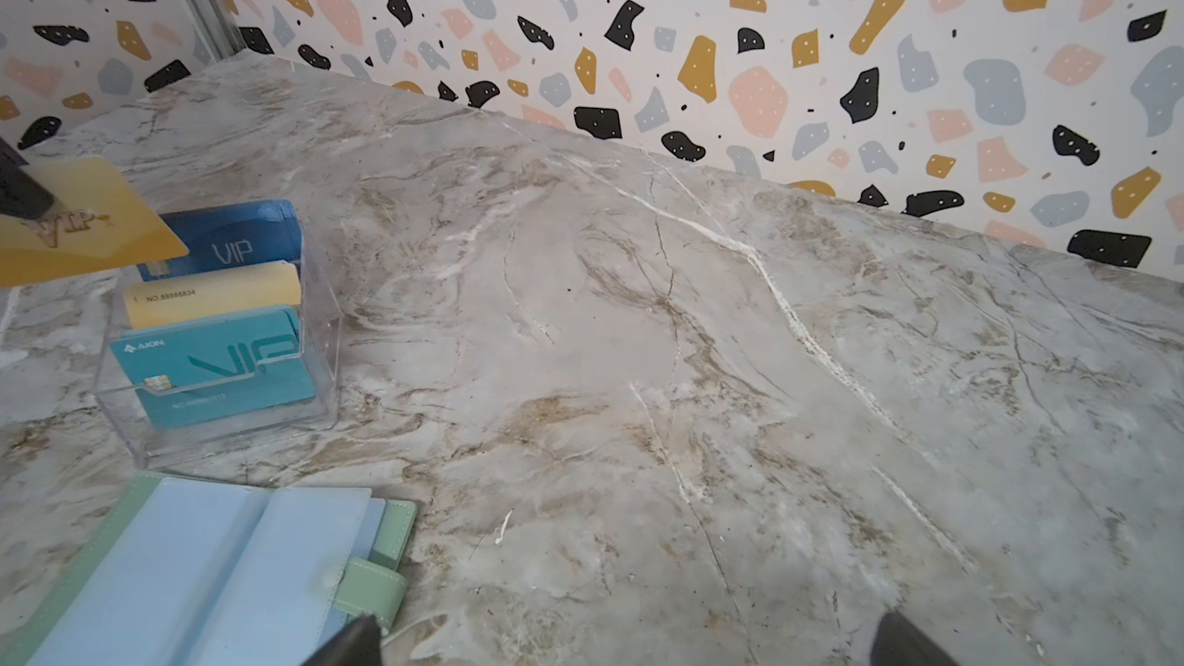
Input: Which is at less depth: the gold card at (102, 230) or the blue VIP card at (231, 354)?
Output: gold card
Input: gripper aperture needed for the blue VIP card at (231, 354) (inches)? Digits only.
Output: 2.3
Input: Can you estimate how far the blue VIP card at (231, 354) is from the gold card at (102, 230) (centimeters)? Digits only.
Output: 8.0
